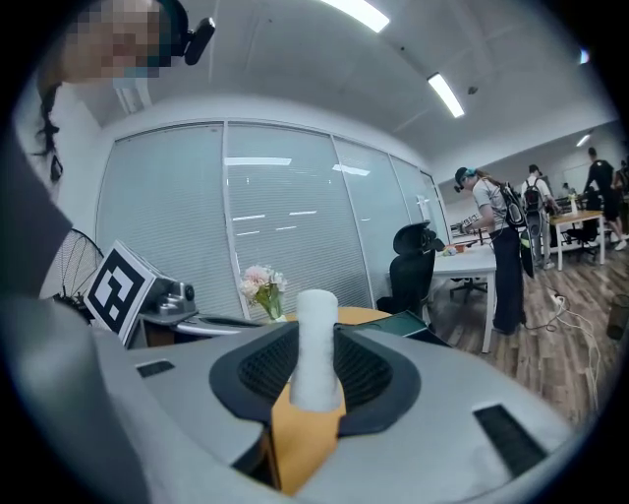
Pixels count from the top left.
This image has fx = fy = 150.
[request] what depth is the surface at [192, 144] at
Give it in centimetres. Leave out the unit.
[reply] 83.9
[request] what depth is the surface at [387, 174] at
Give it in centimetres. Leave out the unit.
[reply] 190.9
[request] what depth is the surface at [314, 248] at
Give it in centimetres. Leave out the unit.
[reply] 121.3
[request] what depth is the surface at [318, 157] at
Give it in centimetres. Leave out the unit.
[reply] 136.3
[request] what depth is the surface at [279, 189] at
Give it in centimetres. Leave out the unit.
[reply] 113.8
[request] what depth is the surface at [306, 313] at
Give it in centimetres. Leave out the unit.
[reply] 11.1
